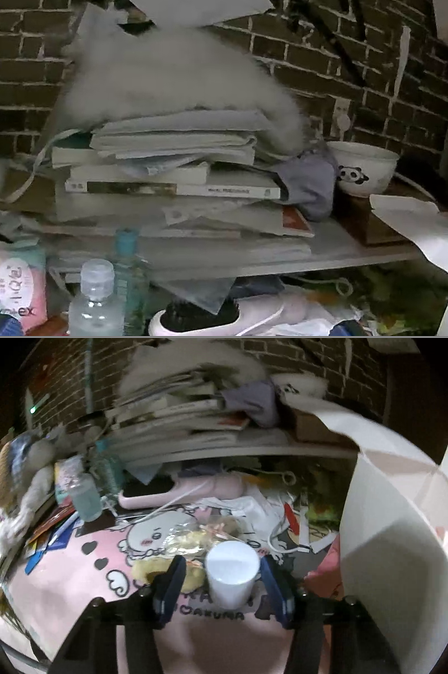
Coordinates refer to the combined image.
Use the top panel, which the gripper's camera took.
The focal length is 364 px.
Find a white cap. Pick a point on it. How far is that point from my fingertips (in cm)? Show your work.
Where the fingertips would meet: at (170, 310), depth ≈ 13.1 cm
White cap: at (97, 277), depth ≈ 27.8 cm
Ahead = object depth − fingertip depth = 27.8 − 13.1 = 14.7 cm
Right of the fingertips ≈ -5.7 cm
Down from the fingertips ≈ 1.3 cm
Distance = √(ahead² + right² + down²) = √(14.7² + (-5.7)² + 1.3²) = 15.8 cm
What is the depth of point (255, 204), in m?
0.453
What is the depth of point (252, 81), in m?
0.511
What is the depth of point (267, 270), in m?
0.396
